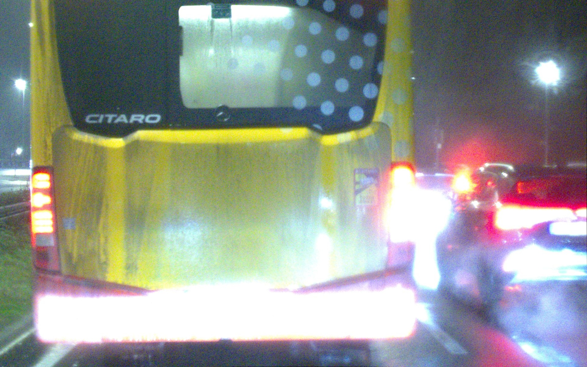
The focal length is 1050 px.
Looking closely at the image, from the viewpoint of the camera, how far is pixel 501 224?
11312 millimetres

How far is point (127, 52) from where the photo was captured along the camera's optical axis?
6.51m

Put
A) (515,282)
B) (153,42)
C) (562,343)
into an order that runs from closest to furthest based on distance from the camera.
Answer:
(153,42) < (562,343) < (515,282)

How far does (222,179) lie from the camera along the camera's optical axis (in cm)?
651

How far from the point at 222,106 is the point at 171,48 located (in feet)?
1.58

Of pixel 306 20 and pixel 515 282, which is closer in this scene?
pixel 306 20

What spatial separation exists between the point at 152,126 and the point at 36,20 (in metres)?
0.98

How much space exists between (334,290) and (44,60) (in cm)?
230

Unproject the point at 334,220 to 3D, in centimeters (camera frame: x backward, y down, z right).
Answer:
(-658, 25, 27)

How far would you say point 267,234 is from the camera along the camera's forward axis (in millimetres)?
6520

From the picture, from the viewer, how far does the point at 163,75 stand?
257 inches

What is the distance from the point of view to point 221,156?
651 centimetres

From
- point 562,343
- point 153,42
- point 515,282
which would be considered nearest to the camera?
point 153,42

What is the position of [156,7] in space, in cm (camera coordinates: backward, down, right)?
(-649, -106, -83)

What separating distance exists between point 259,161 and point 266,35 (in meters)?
0.78

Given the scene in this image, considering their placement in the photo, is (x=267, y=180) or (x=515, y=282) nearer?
(x=267, y=180)

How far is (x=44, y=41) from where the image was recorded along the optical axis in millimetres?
6516

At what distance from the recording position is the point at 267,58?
6521mm

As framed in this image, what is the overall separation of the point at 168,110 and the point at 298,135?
82 cm

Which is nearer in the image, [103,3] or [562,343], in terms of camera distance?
[103,3]

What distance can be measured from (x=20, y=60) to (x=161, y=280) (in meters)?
1.62

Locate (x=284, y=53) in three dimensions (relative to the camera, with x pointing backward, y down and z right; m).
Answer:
(-6.51, -0.78, -0.04)

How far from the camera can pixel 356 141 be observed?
21.6 feet
